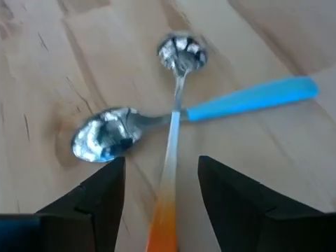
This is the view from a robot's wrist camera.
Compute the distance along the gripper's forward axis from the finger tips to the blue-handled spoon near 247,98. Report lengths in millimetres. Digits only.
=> 31
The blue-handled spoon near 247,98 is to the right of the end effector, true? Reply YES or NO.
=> YES
